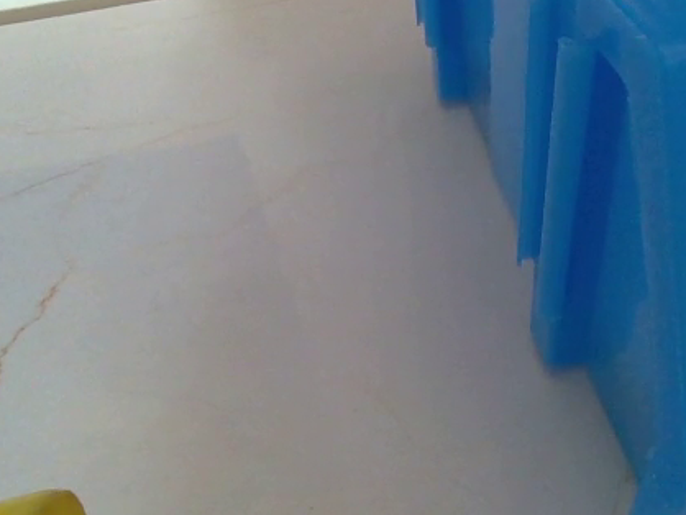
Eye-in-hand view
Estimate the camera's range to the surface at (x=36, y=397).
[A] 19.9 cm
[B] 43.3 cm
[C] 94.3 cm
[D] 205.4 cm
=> A
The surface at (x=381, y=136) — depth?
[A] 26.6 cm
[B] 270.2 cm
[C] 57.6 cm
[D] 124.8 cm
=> A
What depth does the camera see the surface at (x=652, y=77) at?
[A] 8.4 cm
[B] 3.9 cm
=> A
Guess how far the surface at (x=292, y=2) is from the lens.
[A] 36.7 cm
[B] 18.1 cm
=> A
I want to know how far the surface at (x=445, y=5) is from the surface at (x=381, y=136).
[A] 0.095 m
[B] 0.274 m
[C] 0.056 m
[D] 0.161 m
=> C
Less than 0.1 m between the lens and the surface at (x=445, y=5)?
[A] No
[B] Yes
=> A
